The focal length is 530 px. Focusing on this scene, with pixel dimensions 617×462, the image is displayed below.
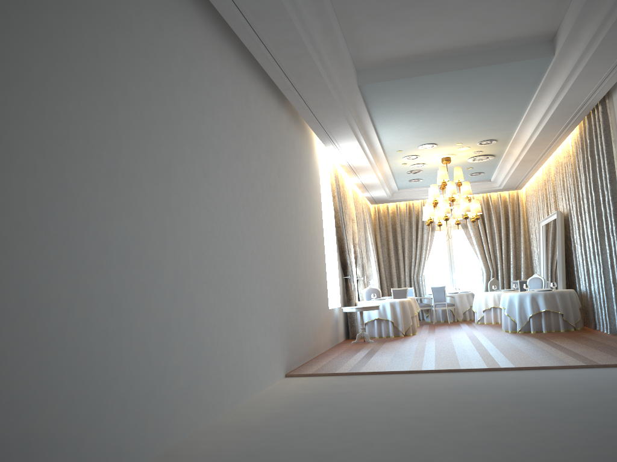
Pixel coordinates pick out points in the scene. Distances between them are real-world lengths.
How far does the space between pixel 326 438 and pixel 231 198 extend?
290cm

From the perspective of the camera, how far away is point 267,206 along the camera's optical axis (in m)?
7.37

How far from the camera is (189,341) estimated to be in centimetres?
470

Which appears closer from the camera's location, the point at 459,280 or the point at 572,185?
the point at 572,185

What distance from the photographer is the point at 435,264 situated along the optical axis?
24672mm

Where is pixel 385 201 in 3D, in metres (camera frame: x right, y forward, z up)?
(2.60, 18.07, 1.01)

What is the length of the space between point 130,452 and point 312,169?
7.46 m

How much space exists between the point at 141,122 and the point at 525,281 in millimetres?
11785

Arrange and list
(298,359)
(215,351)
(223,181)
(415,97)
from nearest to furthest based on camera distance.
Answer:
(215,351) < (223,181) < (298,359) < (415,97)

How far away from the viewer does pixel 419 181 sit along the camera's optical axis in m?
16.3

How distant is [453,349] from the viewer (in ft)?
29.9

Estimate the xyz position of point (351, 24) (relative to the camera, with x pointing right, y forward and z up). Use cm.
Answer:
(57, 701, 271)

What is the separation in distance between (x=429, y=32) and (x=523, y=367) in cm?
463

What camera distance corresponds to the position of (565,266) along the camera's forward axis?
13087 millimetres

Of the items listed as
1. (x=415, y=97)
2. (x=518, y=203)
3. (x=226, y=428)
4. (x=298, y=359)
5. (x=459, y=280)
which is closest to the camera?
(x=226, y=428)

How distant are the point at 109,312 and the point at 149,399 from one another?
0.81 m

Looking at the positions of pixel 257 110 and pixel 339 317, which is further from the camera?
pixel 339 317

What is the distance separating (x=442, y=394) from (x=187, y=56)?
14.0 feet

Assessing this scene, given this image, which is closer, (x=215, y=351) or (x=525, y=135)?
(x=215, y=351)

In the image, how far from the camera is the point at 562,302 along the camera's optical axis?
11.1m

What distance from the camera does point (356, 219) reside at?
1499 centimetres

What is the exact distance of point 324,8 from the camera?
19.7 ft

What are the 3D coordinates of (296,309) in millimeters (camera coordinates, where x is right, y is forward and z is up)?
(-184, 8369, -1232)
